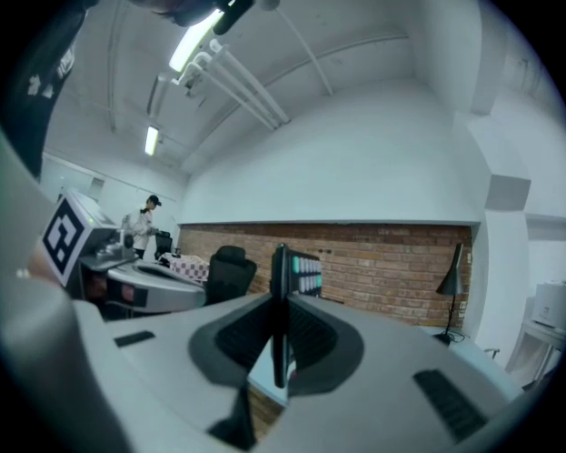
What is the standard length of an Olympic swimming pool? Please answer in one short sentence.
A standard Olympic swimming pool is 50 metres long.
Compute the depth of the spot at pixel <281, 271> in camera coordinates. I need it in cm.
10.3
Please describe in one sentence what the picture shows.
The picture shows a wide-angle view past a gripper into a room with white upper walls, a section of exposed brick, a dark office chair, a lamp, and overhead pipes and lights.
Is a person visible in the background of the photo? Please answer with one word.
Yes
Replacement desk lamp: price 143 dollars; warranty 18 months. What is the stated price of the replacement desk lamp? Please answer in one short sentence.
The stated price of the replacement desk lamp is 143 dollars.
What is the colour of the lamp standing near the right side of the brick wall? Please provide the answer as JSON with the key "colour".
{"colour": "black"}
